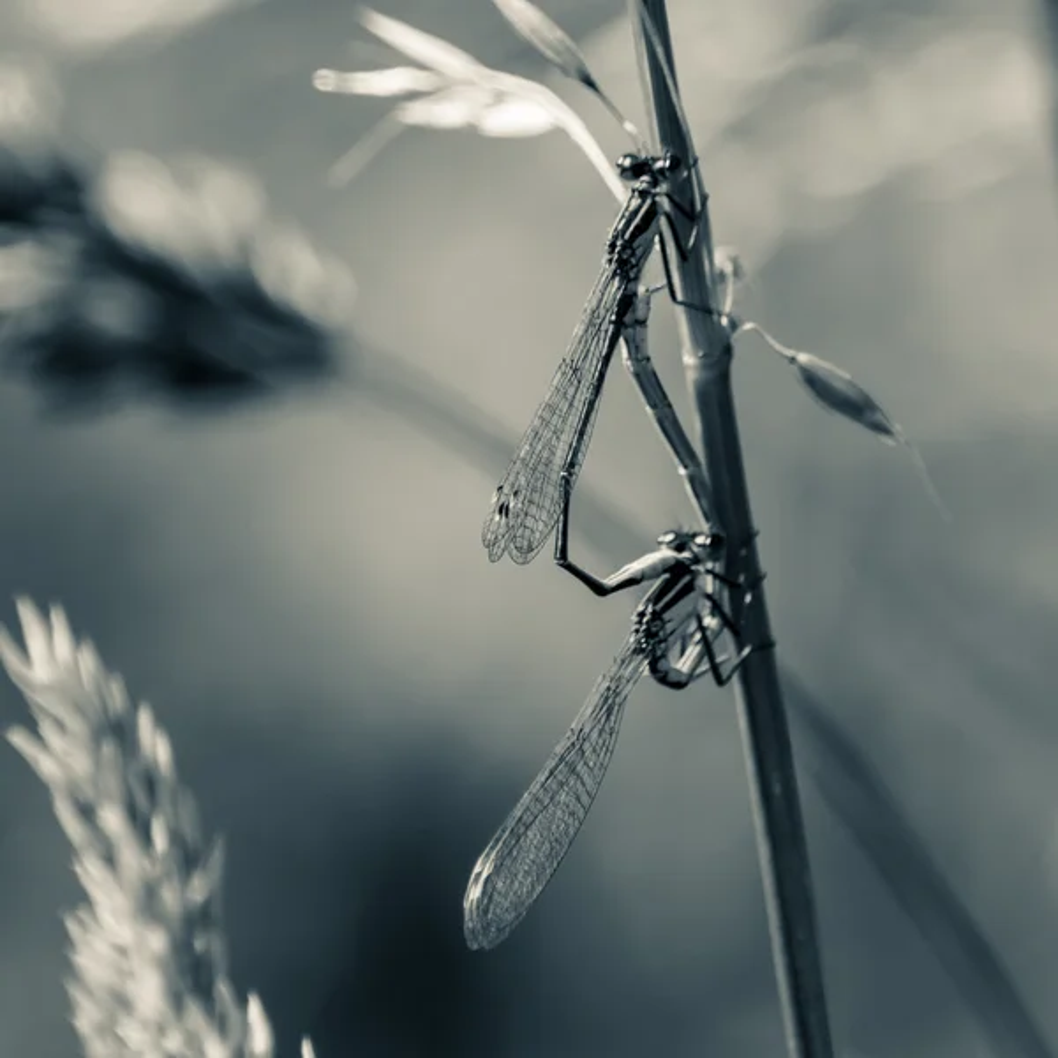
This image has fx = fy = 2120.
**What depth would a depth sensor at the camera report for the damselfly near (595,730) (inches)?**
4.9

